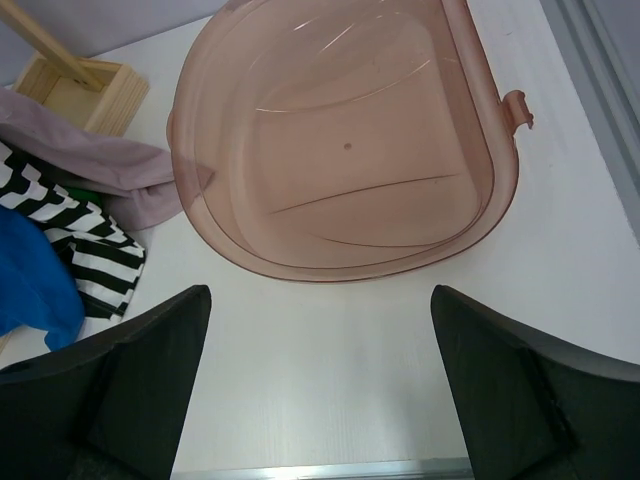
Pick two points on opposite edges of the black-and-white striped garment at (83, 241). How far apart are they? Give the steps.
Real span ≈ 22.0 cm
Endpoints: (15, 153), (129, 301)
Span in the image = sqrt((129 - 15)^2 + (301 - 153)^2) = 187 px
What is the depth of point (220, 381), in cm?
46.1
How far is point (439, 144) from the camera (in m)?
0.478
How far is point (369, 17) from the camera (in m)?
0.542
